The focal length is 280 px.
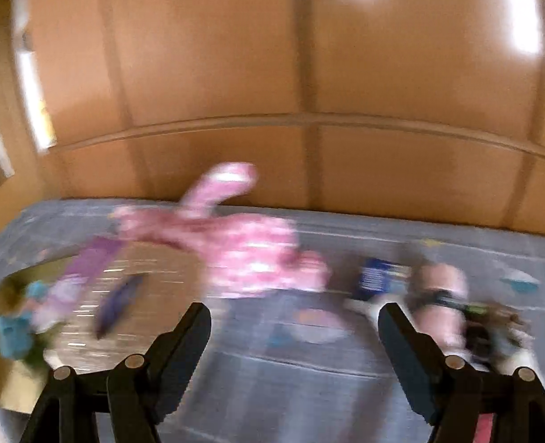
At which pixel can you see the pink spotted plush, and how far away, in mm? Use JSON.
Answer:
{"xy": [246, 250], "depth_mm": 261}

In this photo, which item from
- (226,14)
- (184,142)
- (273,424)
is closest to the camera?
(273,424)

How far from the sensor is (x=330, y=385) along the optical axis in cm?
23.2

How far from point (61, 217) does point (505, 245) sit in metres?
1.014

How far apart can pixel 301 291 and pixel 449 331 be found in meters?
0.184

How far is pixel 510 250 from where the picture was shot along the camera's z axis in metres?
0.323

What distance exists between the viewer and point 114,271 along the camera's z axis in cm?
24.1

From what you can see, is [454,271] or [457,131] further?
[457,131]

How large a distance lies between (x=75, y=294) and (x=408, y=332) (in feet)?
0.997

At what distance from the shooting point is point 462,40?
24.9cm

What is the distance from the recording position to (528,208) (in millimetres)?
342

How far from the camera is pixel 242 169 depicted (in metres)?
0.303

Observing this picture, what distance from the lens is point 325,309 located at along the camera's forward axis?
1.014ft

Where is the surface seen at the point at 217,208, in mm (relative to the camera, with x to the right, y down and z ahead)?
(-105, -26, 516)

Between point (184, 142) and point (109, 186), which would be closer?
point (184, 142)

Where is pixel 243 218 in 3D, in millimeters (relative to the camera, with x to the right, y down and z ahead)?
(-29, -3, 276)

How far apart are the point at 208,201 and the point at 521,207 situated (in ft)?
1.726

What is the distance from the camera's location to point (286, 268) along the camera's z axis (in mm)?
316

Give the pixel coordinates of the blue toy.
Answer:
(10,334)
